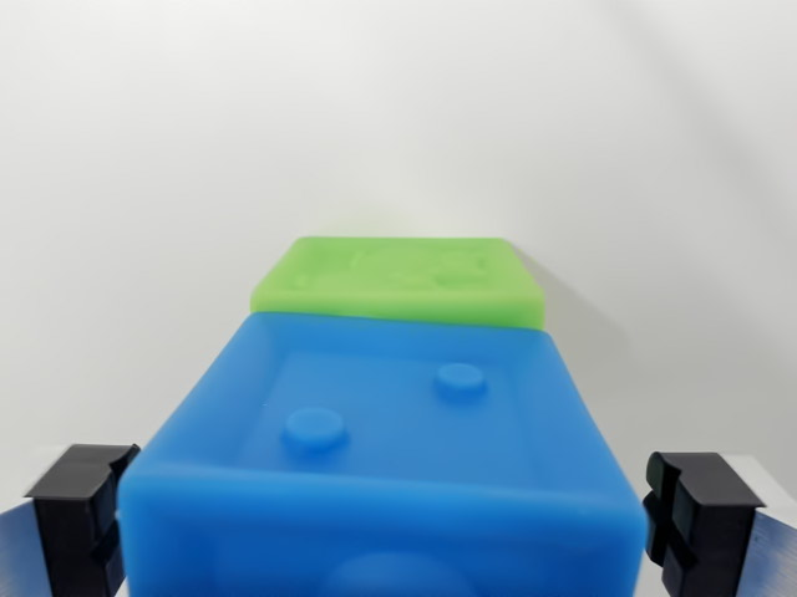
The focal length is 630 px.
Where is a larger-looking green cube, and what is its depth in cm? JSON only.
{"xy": [441, 280], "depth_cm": 12.5}
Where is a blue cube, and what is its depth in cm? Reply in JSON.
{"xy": [346, 454], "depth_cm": 7.1}
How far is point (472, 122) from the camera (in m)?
0.15
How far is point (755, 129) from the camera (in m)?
0.15
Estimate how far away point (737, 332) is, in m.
0.17
